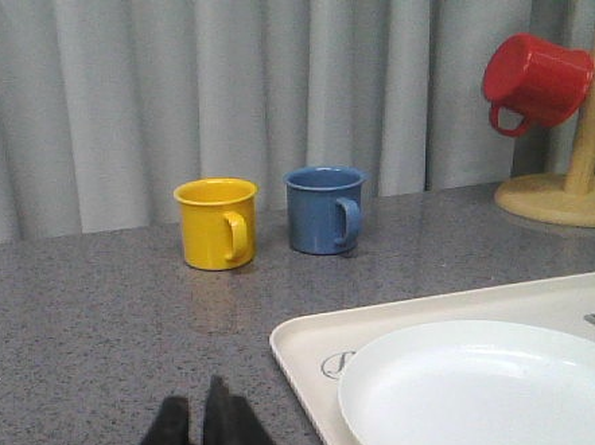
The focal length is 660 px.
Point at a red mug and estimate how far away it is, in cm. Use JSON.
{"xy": [533, 78], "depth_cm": 61.3}
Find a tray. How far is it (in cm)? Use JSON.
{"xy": [310, 383], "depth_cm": 43.2}
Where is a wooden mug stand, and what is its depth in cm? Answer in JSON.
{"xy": [583, 175], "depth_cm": 69.3}
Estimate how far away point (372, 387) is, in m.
0.414
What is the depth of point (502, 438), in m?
0.367
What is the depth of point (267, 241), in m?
0.677
